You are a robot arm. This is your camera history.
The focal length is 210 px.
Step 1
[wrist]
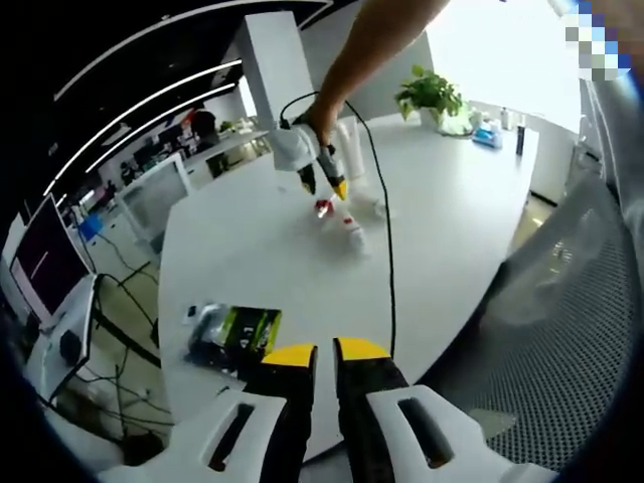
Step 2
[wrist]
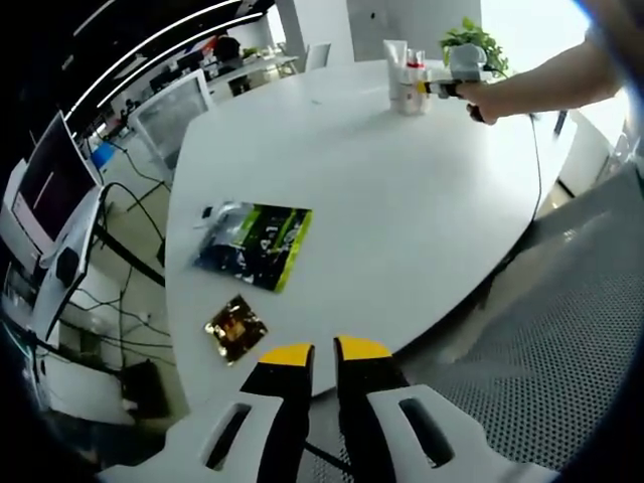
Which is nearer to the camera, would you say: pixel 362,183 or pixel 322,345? pixel 322,345
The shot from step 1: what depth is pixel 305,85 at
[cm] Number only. 243.5
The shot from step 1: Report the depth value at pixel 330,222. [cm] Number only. 43.6
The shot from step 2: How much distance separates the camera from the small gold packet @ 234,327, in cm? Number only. 20.7
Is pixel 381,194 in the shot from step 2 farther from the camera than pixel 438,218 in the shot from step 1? no
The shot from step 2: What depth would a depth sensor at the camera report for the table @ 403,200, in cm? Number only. 26.6
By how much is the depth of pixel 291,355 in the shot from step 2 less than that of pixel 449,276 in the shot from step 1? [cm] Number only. 18.0
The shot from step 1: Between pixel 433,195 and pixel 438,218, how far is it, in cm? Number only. 9.3
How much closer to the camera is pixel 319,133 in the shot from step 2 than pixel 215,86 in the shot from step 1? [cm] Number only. 351.1
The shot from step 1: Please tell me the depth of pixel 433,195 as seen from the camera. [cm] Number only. 43.7
